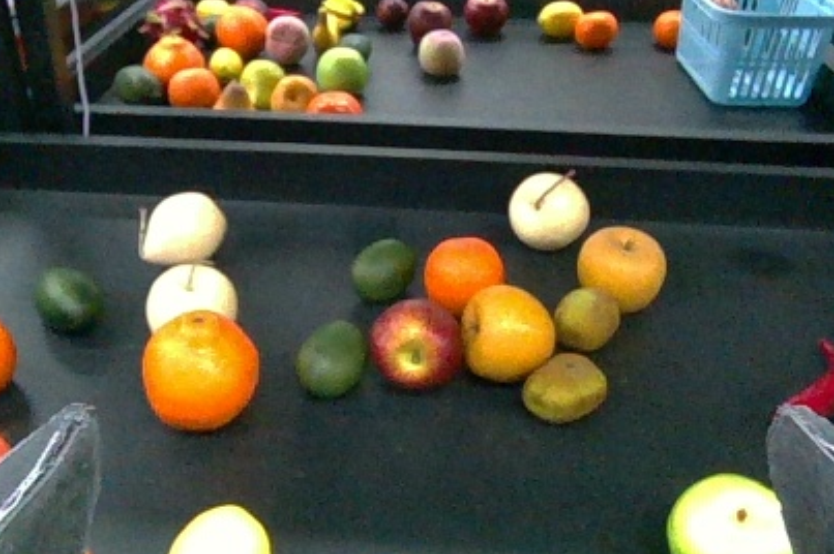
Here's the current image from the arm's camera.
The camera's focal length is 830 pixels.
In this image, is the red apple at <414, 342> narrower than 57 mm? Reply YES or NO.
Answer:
NO
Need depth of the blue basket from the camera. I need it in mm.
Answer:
That's 1230 mm.
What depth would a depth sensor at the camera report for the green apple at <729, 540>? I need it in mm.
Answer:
Depth: 529 mm.
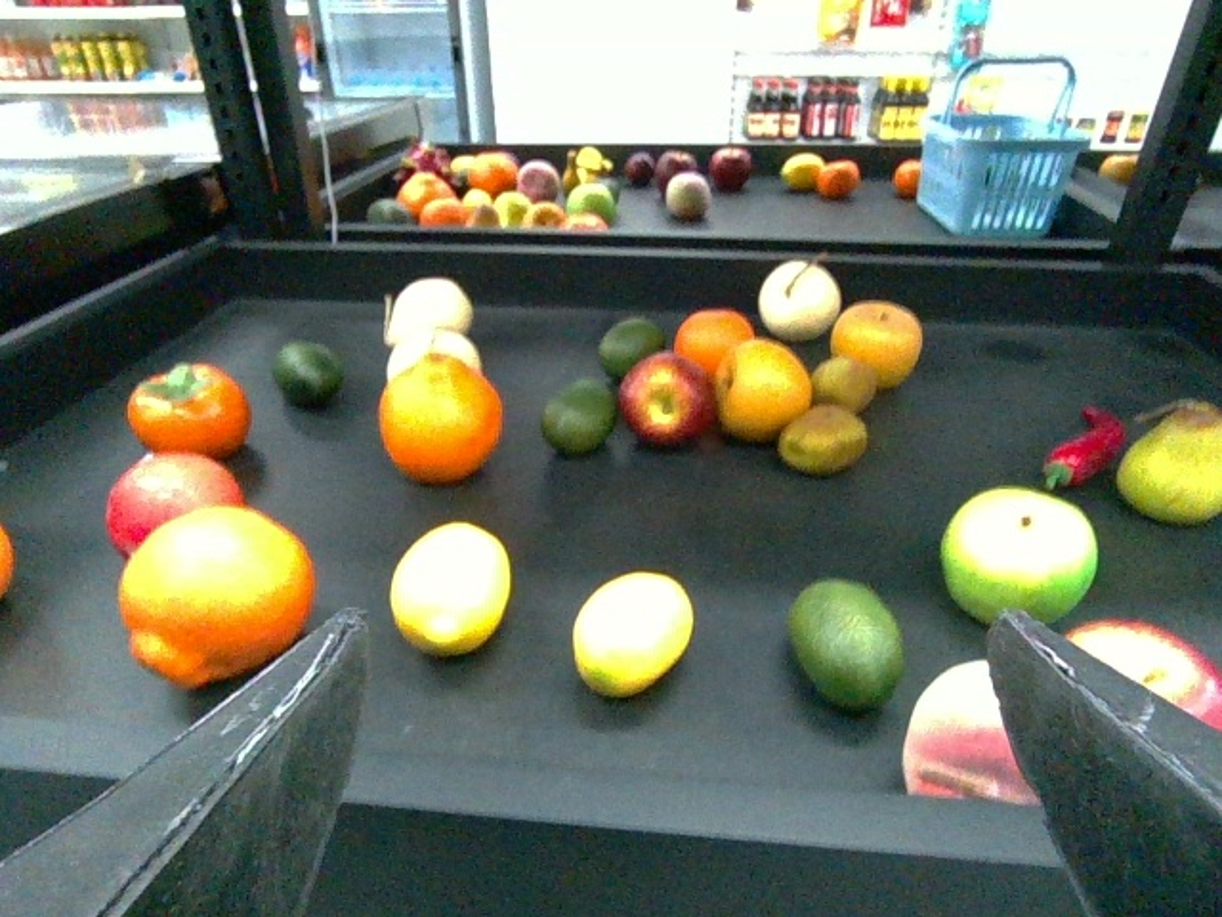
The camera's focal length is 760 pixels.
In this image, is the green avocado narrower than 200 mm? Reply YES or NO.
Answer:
YES
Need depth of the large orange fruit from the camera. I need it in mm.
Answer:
That's 396 mm.
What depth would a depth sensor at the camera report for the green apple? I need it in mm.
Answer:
Depth: 444 mm.
